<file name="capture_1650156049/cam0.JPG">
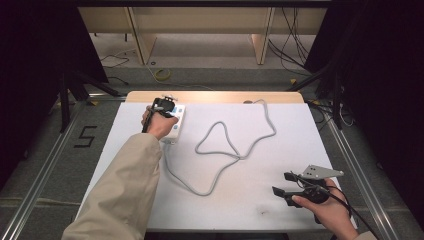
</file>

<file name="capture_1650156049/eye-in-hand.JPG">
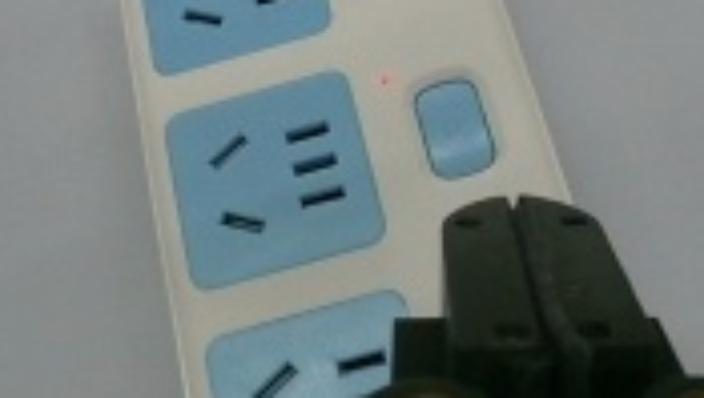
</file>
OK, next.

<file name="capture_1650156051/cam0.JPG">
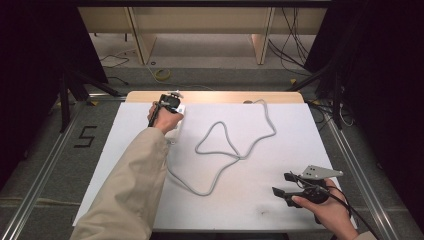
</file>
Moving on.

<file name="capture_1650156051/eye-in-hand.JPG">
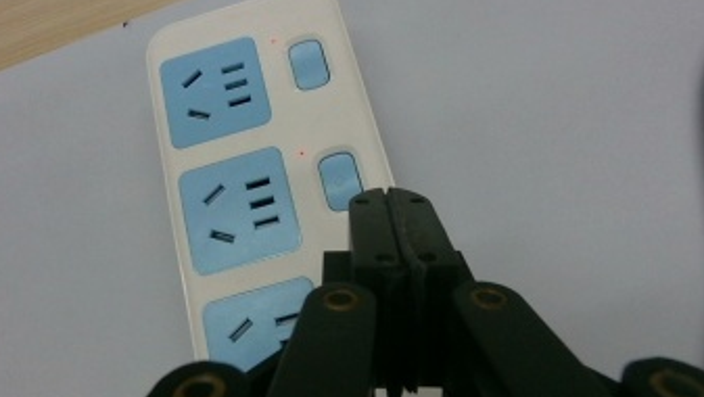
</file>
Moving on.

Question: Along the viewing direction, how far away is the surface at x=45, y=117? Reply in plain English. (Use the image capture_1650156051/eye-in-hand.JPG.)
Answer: I'd estimate 18.8 centimeters.

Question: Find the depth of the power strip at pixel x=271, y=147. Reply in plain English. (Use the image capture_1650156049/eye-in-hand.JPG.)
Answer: It's about 15.6 centimeters away.

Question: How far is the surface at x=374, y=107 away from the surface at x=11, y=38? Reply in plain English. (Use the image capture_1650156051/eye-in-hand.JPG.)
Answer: My estimate is 19.4 centimeters.

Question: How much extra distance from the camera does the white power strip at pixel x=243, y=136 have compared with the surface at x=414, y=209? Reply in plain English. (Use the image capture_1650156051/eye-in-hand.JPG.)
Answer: Estimated 4.6 centimeters.

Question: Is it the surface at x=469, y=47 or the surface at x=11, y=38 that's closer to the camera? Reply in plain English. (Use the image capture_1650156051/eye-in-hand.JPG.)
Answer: The surface at x=469, y=47 is closer.

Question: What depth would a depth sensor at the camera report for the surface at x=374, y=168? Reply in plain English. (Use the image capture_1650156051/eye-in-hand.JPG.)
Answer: Depth: 13.9 centimeters.

